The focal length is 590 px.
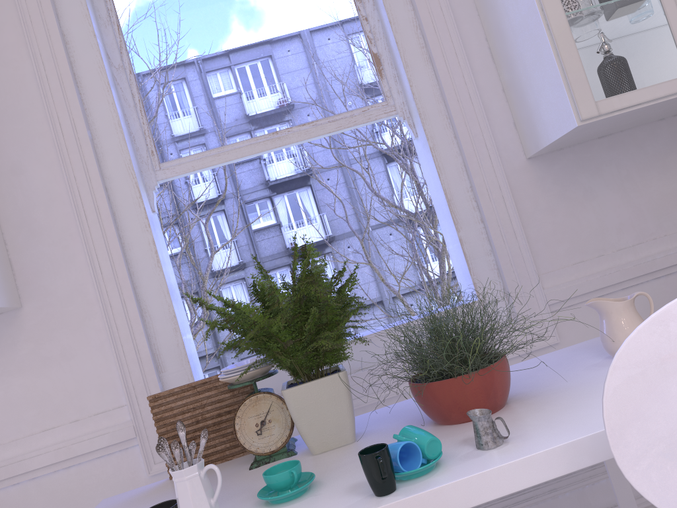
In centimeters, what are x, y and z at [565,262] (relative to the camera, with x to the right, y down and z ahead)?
(80, 3, 207)

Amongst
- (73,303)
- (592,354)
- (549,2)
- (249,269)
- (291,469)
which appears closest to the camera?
(291,469)

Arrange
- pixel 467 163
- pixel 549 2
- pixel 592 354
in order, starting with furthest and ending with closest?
pixel 467 163
pixel 549 2
pixel 592 354

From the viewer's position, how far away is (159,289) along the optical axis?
2.00 metres

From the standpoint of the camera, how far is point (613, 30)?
1.74 m

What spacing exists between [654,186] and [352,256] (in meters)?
3.43

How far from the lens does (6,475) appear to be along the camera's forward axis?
1.86 metres

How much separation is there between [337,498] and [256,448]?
0.47 metres

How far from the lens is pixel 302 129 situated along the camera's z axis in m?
2.18

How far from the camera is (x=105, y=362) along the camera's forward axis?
1.93 metres

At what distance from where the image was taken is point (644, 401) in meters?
0.83

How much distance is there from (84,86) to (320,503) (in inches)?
65.4

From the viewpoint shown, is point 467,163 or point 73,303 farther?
point 467,163

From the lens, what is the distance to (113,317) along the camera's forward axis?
6.36 ft

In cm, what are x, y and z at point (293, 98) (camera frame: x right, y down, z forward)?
(-17, -58, 221)

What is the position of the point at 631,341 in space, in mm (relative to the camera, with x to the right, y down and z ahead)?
(422, 126, 844)

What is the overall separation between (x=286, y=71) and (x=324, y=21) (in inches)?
9.8

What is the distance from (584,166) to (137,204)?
159cm

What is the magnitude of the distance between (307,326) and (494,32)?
1323mm

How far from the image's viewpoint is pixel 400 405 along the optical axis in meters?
1.67

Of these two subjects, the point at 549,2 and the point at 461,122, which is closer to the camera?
the point at 549,2

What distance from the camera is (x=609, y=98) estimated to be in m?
1.72

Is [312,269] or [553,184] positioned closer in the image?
[312,269]
